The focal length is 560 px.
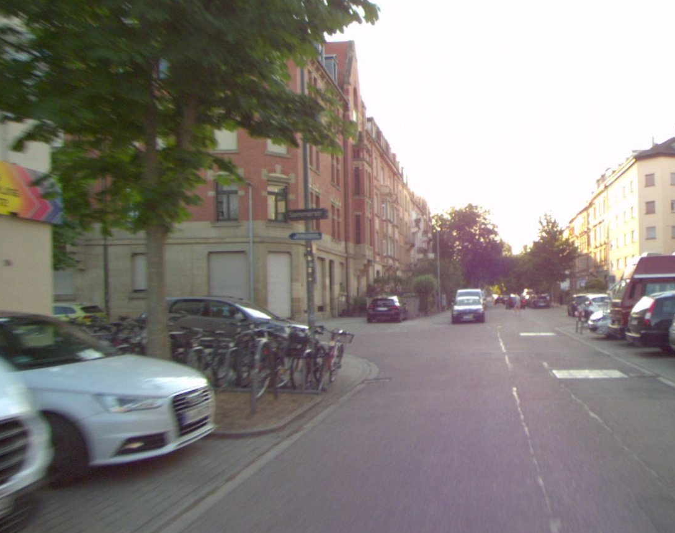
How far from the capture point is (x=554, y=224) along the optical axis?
56.3 m

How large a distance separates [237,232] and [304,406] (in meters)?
22.5

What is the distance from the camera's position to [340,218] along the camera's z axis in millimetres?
40224

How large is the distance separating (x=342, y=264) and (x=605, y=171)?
51008 mm

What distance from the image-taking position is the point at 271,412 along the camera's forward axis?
26.7 feet

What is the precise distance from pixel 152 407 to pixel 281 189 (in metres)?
26.8

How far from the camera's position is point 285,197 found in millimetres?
31459

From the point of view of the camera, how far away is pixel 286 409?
27.8ft

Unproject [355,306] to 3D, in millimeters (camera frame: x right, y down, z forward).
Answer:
(1602, 2918, 41259)

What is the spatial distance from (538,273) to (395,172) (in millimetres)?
23208

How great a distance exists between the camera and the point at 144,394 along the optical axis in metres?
5.70

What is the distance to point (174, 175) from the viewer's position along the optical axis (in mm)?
8690

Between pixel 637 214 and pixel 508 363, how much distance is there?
178 feet

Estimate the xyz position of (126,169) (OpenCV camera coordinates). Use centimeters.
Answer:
(-319, -152, 1039)

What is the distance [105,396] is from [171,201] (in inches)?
131

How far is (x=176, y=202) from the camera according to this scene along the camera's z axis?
9049 millimetres

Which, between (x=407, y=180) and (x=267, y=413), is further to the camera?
(x=407, y=180)

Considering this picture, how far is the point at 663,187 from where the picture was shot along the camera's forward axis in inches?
2134

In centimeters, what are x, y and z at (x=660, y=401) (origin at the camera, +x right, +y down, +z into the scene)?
(480, 200, 747)

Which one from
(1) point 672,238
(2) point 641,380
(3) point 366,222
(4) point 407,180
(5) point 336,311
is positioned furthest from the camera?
(4) point 407,180

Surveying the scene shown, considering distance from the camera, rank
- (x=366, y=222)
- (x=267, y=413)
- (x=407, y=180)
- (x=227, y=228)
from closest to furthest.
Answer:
1. (x=267, y=413)
2. (x=227, y=228)
3. (x=366, y=222)
4. (x=407, y=180)

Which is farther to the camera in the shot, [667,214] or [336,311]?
[667,214]
